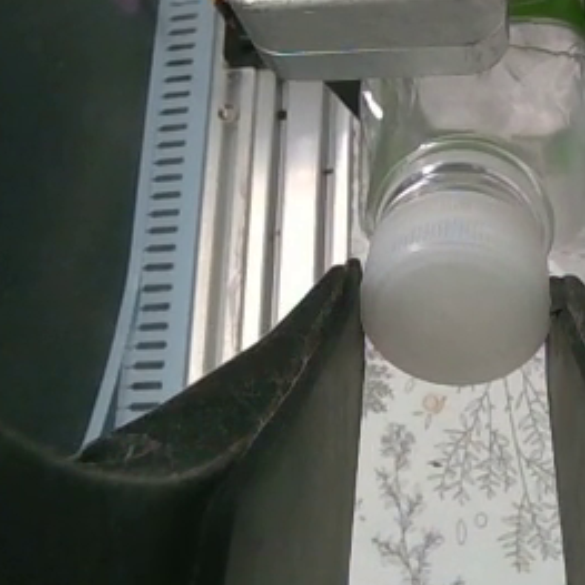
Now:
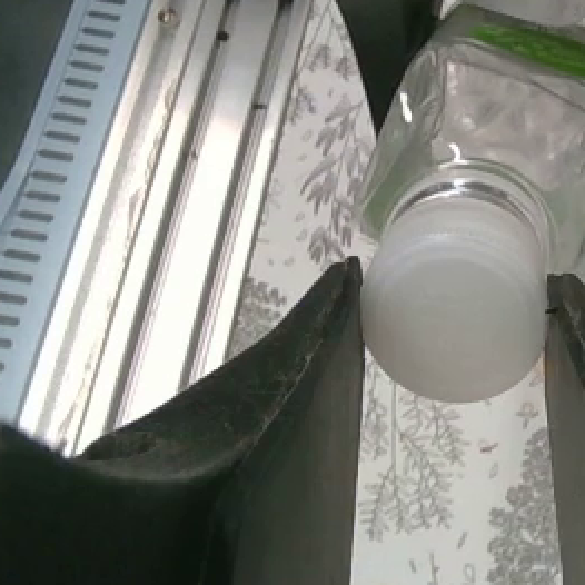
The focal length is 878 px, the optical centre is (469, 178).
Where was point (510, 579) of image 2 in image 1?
out of view
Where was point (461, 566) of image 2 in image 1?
out of view
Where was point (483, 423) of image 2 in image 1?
out of view
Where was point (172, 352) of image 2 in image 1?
hidden
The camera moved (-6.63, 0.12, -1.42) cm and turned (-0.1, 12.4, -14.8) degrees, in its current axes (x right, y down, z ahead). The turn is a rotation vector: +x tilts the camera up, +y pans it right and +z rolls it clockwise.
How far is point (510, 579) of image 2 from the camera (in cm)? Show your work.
Match in image 1: out of view, so can't triangulate
Estimated depth ~ 42.7 cm
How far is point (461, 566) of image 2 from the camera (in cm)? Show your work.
Match in image 1: out of view, so can't triangulate
Estimated depth ~ 42.5 cm
